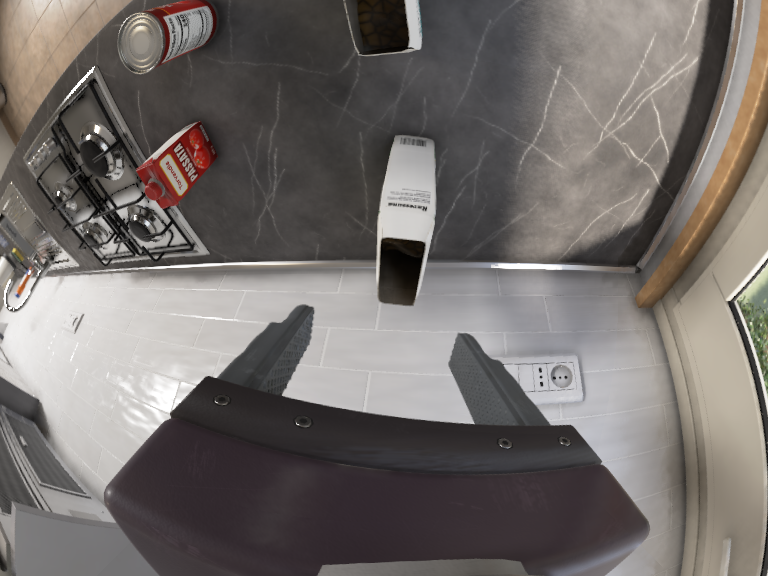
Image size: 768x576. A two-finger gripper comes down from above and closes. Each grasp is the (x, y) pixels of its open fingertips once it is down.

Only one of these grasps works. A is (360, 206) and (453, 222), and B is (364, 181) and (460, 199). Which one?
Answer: A

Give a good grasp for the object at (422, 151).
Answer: [[360, 211], [455, 217]]

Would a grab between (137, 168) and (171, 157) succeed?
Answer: Yes

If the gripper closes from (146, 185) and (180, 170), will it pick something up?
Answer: Yes

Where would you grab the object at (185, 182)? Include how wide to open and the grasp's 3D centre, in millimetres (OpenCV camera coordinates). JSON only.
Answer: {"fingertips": [[146, 156], [181, 202]], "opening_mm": 90, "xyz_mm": [-307, -151, 318]}

